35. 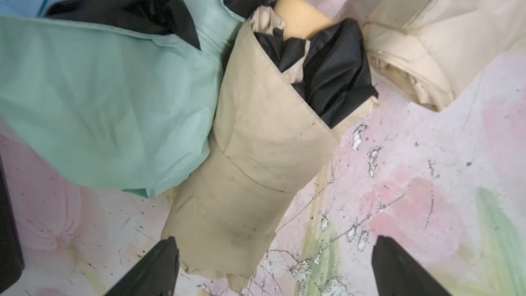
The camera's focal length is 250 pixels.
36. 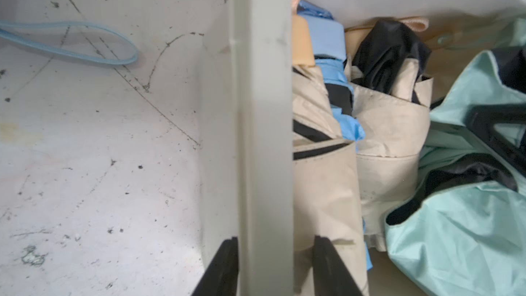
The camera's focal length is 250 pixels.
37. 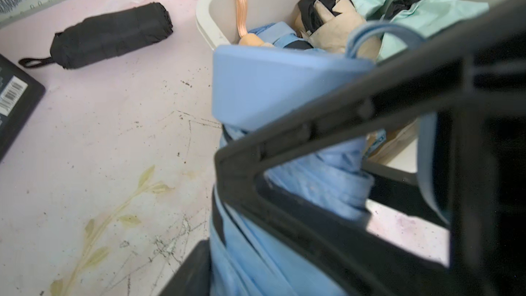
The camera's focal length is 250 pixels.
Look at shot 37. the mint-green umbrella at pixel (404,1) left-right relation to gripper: right
